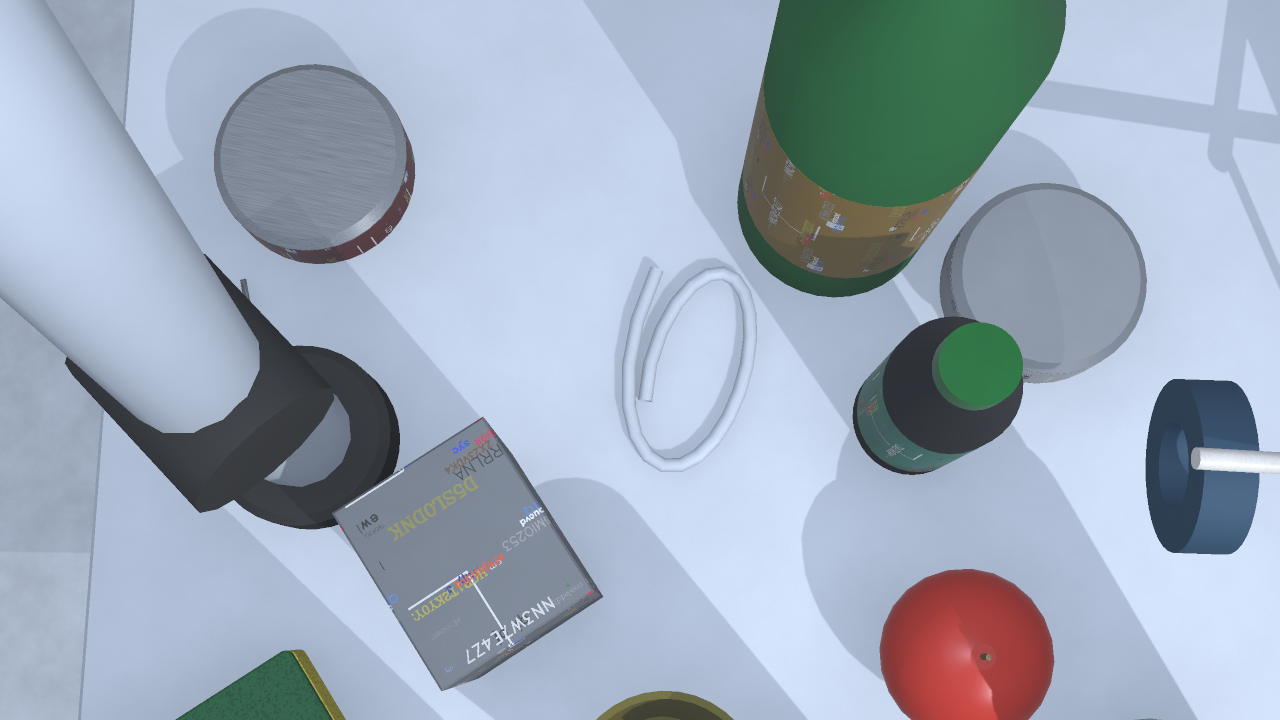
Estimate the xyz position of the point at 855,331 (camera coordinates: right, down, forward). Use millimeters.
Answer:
(97, -13, 699)

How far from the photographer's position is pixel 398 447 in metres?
0.68

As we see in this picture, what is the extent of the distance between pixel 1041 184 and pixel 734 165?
5.41 inches

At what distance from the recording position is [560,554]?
0.55m

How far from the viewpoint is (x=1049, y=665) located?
624 mm

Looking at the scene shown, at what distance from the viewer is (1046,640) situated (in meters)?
0.62

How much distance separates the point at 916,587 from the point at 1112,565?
10.2cm

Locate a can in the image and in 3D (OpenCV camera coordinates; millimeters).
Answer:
(314, 164), at (-142, -86, 676)

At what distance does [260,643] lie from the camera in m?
0.68

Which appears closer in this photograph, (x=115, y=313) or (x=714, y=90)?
(x=115, y=313)

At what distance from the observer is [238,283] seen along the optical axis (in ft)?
2.31

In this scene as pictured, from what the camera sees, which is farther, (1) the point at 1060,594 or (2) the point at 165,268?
(1) the point at 1060,594

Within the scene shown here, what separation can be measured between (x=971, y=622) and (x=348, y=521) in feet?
0.81

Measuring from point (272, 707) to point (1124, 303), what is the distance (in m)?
0.40

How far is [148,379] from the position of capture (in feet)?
1.37

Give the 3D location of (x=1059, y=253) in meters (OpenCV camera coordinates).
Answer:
(0.182, -0.046, 0.669)

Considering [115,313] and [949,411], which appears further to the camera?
[949,411]

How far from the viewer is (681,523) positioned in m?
0.68
